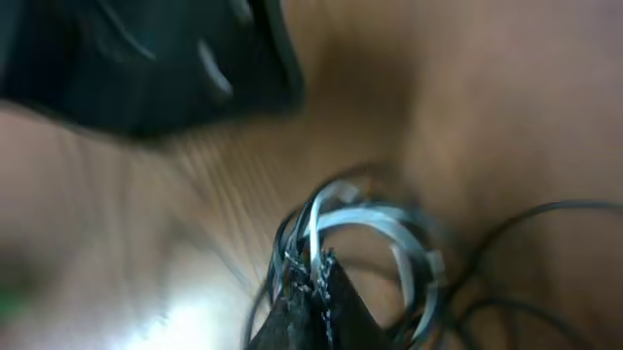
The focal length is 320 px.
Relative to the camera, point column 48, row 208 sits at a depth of 251mm.
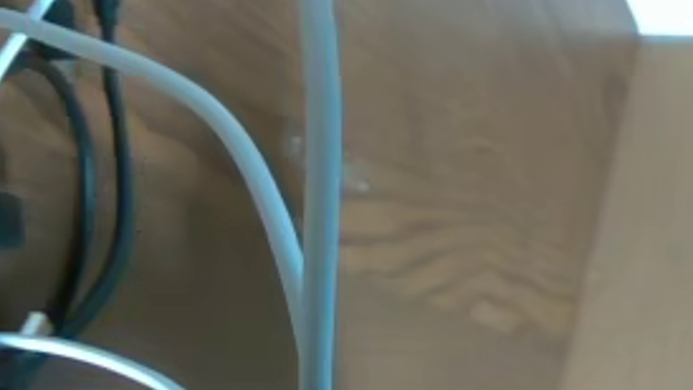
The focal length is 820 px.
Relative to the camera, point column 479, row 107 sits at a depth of 559mm.
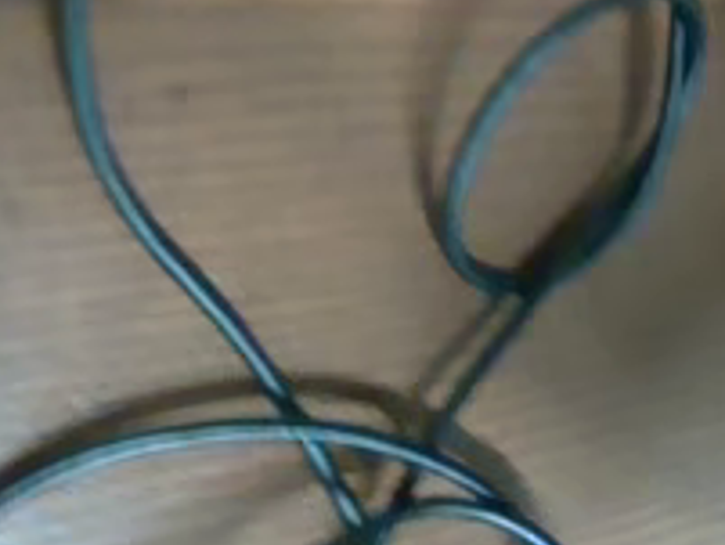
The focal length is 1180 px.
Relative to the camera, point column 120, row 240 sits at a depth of 219mm.
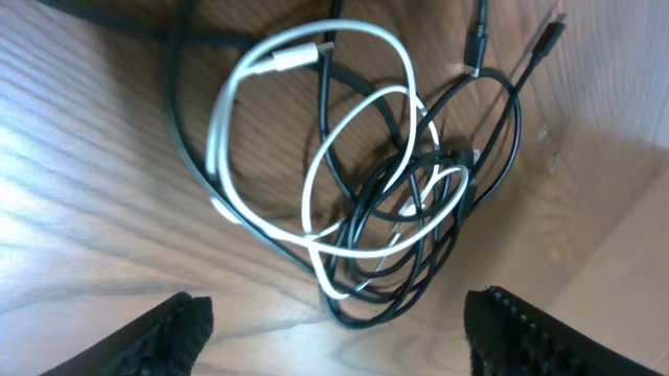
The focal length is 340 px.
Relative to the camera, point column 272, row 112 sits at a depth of 147mm.
